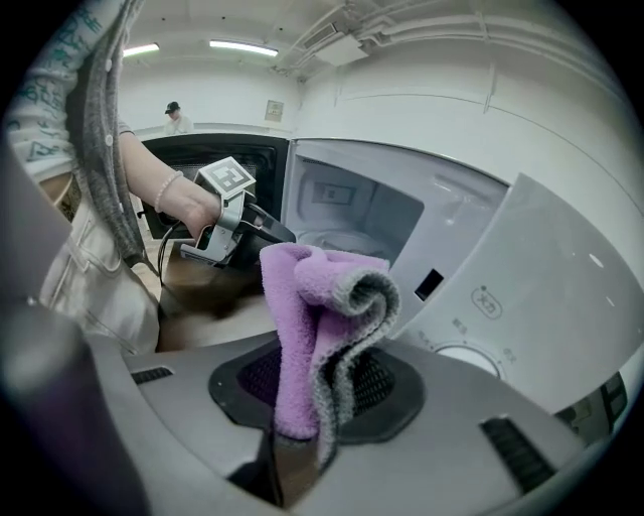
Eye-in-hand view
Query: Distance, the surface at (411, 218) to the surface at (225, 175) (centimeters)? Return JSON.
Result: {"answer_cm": 39.9}
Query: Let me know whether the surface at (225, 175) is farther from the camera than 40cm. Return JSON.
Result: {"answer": false}
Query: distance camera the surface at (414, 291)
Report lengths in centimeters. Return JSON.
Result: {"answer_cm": 10.0}
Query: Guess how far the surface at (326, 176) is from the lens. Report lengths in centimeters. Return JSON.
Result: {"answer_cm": 35.5}
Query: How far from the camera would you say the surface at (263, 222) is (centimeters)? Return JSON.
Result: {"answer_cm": 23.3}
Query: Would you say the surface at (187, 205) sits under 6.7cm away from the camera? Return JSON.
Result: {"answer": false}
